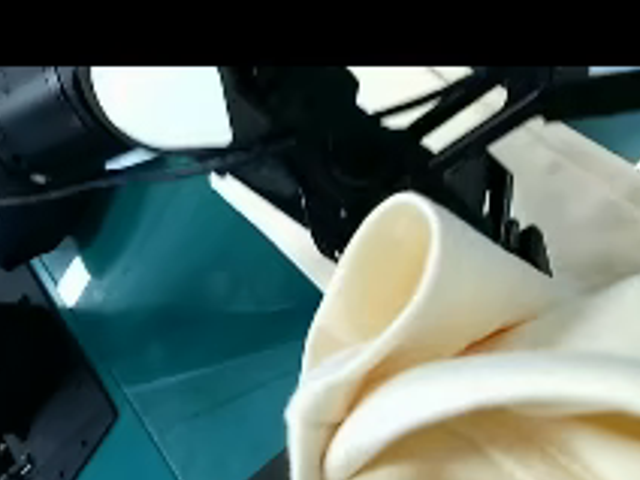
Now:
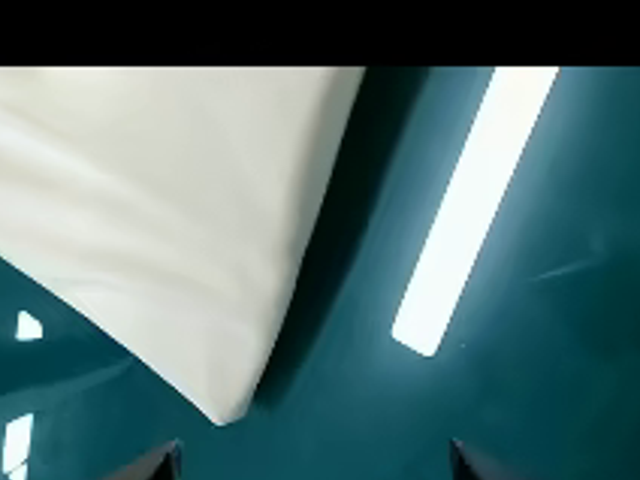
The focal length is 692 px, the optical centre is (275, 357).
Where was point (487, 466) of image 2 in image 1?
on the gripper
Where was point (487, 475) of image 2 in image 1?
on the gripper
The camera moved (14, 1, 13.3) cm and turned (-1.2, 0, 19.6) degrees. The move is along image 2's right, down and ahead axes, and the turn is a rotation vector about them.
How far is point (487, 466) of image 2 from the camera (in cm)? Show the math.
Match in image 1: it moves with the camera, so can't triangulate
Depth ≈ 14.5 cm
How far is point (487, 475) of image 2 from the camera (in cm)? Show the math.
Match in image 1: it moves with the camera, so can't triangulate
Depth ≈ 14.0 cm
